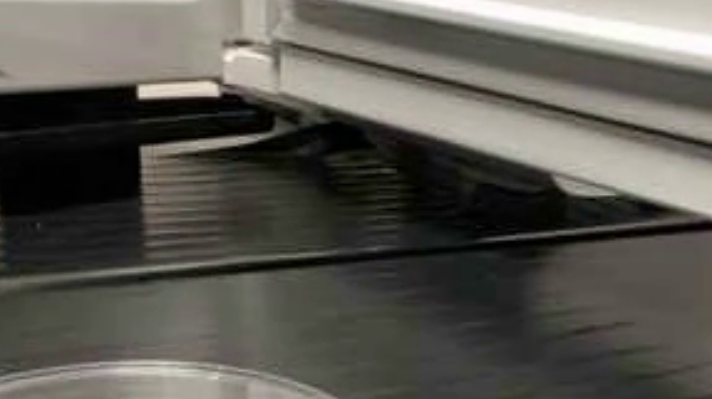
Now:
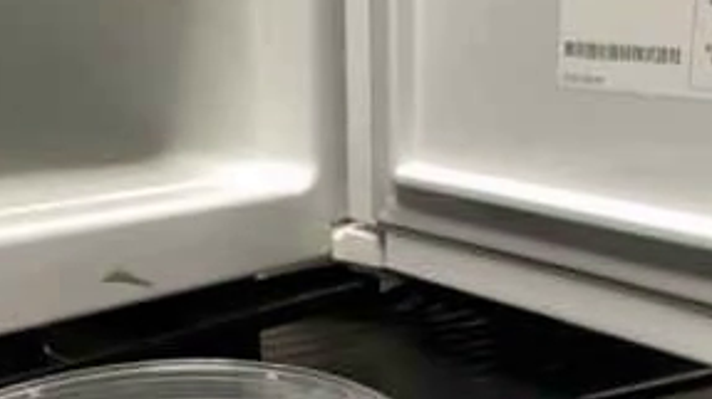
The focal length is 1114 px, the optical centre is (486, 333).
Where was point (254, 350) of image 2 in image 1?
[133, 177]
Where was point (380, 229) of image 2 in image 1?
[275, 48]
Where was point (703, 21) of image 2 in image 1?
out of view
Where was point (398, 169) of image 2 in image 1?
out of view
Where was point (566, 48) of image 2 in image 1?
out of view
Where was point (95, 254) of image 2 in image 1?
out of view
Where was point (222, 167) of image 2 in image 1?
out of view
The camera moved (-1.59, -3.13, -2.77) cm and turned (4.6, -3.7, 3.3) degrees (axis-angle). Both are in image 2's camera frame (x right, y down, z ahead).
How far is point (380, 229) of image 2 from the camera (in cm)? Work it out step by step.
Match in image 1: (275, 48)
Lens distortion: small
With the camera's turn undone = (275, 48) rotated by (-4.6, 3.7, -3.3) degrees = (339, 154)
Parallax in y = 154 − 229 = -75 px
Pixels from centre = 154 − 333 = -179 px
Depth = (focal length × move down − pixels from centre × move ahead) ÷ parallax = (1114 × (-3.13) − (-179) × (-2.77)) ÷ (-75) = (-3486.82 − 495.83) ÷ (-75) = -3982.65 ÷ (-75) = 53.1 cm
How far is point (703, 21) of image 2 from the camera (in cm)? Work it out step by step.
Match in image 1: out of view, so can't triangulate
Depth by eye ≈ 35.9 cm
